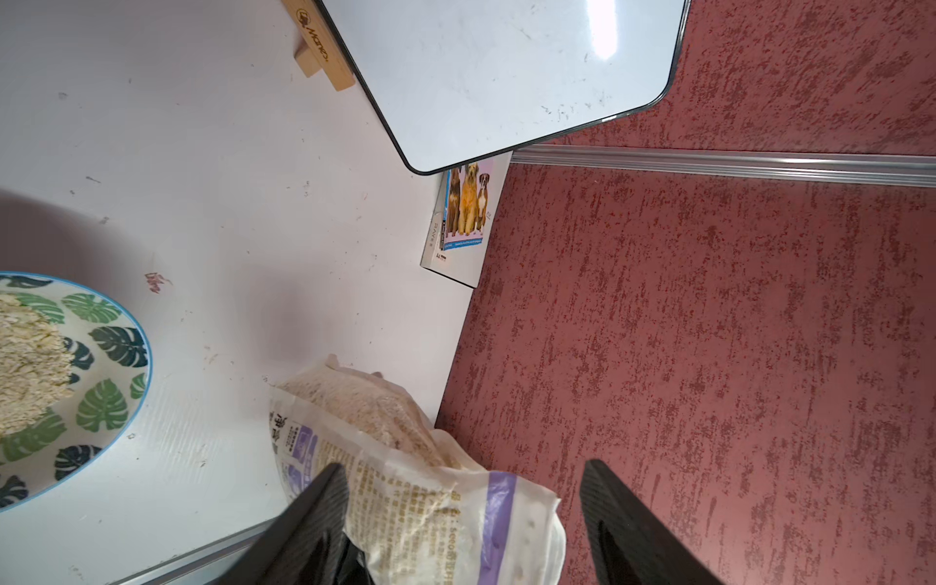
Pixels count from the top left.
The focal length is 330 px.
<question>how much do we shift the wrist sideways to center the fingers on the monstera bowl at [79, 427]</question>
<answer>24.3 cm left</answer>
<question>Compute the distance along the gripper's forward axis from the finger tips to the monstera bowl at [79, 427].</question>
<answer>Approx. 8.6 cm</answer>
